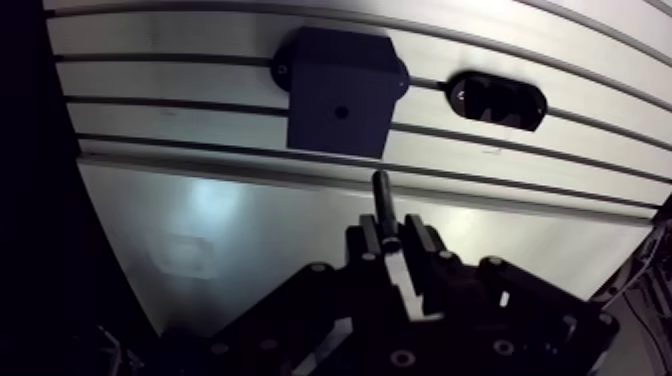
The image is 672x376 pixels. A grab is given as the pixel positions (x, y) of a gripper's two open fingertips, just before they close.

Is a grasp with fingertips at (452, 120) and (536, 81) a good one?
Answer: No

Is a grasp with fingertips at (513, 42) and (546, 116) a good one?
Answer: No

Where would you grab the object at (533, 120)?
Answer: [[495, 129], [500, 64]]

